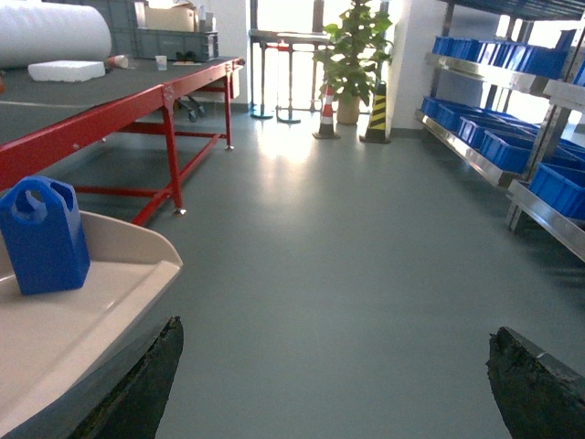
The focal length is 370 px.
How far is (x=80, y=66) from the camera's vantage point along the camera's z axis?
1.809 metres

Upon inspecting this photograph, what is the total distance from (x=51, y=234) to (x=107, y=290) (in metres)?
0.064

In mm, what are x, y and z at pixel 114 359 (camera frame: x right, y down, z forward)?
(-41, 29, 79)

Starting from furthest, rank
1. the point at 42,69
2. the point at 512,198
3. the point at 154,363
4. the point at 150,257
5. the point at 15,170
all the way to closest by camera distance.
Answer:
the point at 512,198 > the point at 42,69 > the point at 15,170 > the point at 150,257 > the point at 154,363

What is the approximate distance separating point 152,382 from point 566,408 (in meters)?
0.086

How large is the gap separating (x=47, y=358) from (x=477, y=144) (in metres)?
2.877

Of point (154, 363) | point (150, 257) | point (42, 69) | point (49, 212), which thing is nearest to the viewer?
point (154, 363)

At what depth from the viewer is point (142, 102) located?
5.440ft

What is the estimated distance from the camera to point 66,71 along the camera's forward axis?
176.7cm

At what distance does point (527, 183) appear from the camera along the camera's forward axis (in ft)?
6.880

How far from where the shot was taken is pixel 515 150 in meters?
2.226

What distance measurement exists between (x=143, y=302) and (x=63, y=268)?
0.076 metres

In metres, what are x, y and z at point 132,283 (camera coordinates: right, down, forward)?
(-0.151, 0.053, 0.325)

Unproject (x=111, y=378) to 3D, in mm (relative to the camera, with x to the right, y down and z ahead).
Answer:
(-38, 31, 73)

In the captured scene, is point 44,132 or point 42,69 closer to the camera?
point 44,132

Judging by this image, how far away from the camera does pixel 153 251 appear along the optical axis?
0.349 meters

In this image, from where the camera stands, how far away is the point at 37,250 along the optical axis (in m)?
0.297

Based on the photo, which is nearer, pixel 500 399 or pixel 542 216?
pixel 500 399

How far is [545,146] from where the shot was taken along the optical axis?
2056mm

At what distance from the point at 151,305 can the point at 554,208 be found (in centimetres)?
202.4

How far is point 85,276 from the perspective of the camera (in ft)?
1.083

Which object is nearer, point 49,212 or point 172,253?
point 49,212

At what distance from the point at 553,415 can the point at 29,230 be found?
0.346 metres
